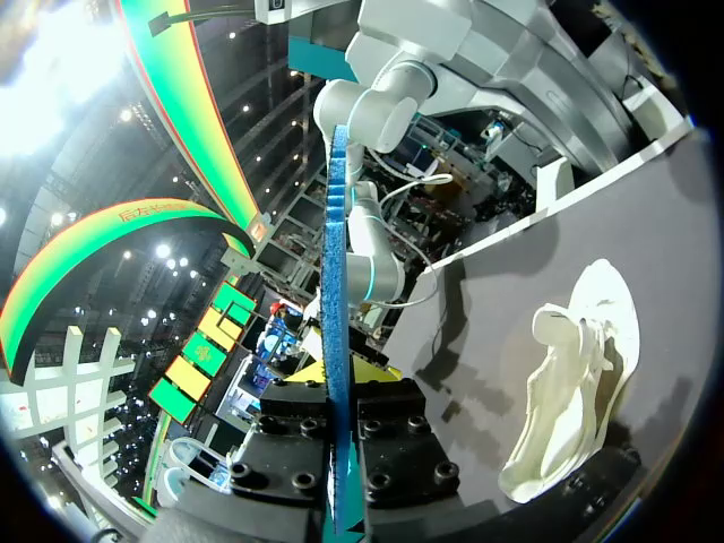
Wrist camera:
(1) Which is closest to the camera between point (460,139) and point (491,444)? Reply in plain English.
Solution: Going with point (491,444).
(2) Tell me the distance from the viewpoint to point (164,270). Reply in plain English.
Solution: Estimated at 4.31 meters.
(3) how far away is point (218,189) from the camera in this shot
Reply in plain English.
Solution: It's about 4.35 meters away.
